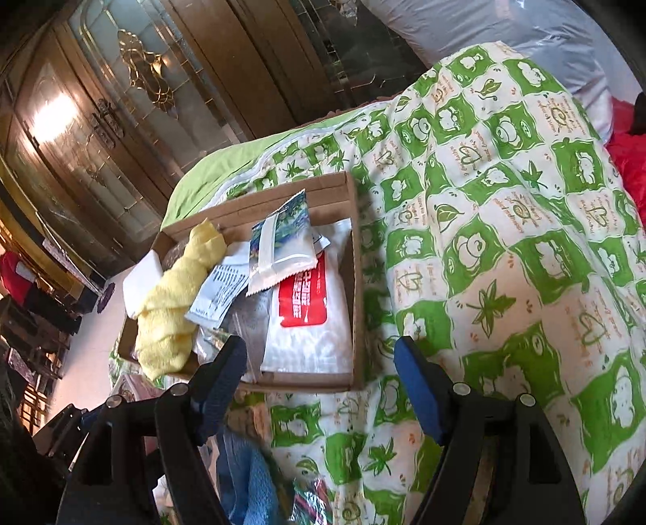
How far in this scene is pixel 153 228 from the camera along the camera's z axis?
1351 millimetres

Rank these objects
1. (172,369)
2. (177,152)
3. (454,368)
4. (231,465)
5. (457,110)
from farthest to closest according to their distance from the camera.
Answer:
(177,152), (172,369), (457,110), (231,465), (454,368)

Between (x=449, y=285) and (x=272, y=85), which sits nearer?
(x=449, y=285)

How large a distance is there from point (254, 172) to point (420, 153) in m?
0.24

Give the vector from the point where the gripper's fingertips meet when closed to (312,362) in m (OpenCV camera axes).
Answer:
(-0.007, 0.030, 0.043)

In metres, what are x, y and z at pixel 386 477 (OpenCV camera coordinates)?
(0.037, 0.116, 0.101)

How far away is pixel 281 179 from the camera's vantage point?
0.32m

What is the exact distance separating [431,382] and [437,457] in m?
0.06

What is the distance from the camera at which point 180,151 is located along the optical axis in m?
0.96

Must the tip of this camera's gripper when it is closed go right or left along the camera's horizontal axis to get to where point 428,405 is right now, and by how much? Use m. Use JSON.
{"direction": "right", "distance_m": 0.035}

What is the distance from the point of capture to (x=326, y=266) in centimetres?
19.4

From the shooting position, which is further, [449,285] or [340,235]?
[340,235]

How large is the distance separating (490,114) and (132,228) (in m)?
1.88

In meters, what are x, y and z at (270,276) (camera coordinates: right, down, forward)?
(-0.039, 0.004, 0.191)

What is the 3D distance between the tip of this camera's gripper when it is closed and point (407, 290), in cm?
7.0

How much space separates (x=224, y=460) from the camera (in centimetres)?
13.5

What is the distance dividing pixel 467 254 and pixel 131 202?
1.68m

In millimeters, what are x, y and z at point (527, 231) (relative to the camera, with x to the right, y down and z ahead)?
(114, -22, 101)

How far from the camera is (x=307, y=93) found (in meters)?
0.77

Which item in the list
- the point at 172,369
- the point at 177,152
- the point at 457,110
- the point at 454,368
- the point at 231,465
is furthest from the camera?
the point at 177,152

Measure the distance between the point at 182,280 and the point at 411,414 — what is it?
0.729ft

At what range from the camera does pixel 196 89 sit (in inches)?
28.28

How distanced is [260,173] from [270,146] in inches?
1.85

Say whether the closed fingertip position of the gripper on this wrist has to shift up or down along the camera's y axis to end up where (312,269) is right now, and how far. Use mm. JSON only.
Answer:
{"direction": "up", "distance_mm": 38}

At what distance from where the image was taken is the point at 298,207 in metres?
0.21

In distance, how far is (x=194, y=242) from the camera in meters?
0.23

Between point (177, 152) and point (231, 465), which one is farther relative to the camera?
point (177, 152)
